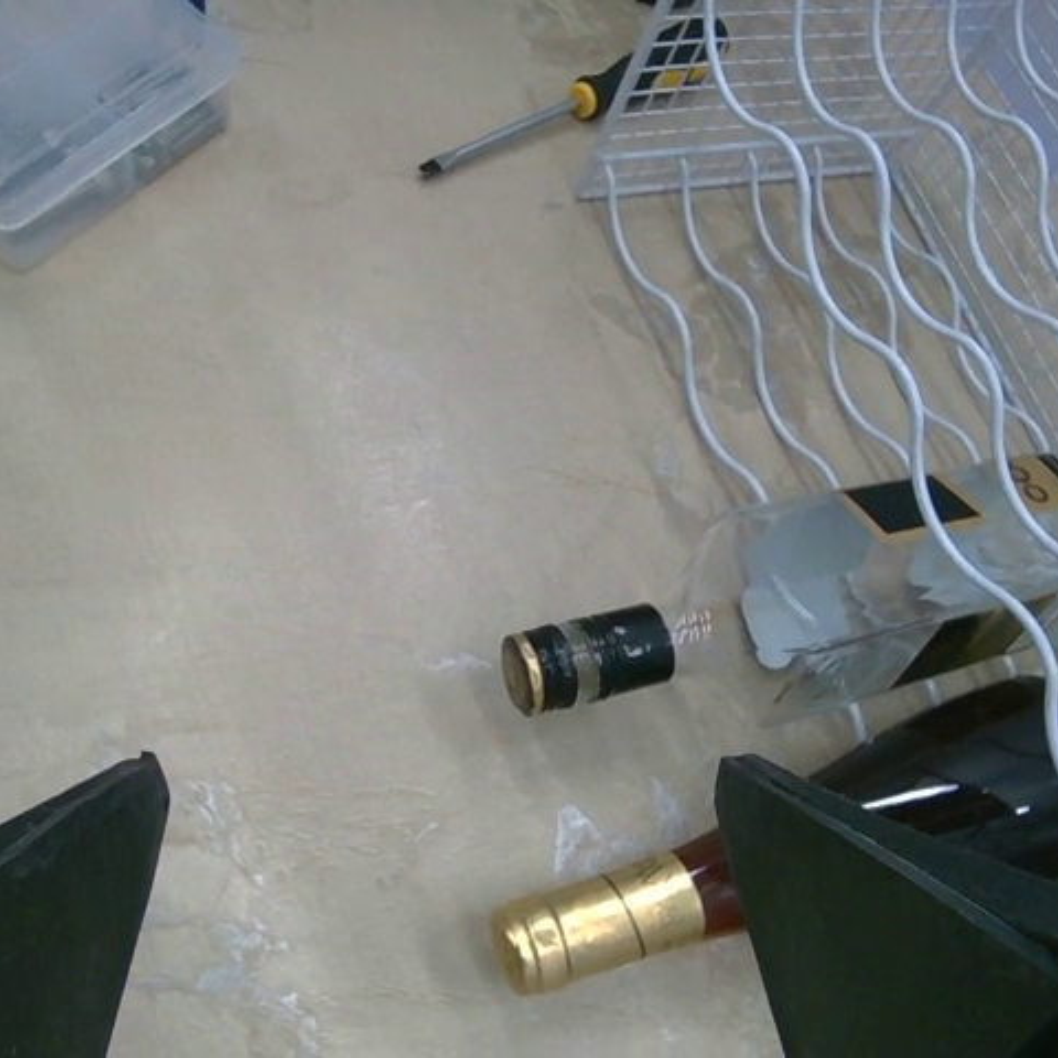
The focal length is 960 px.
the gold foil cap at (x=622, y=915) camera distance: 299 mm
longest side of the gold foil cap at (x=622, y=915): 66 mm
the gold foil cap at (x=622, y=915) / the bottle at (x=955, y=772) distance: 125 mm
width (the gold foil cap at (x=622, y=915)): 26 mm
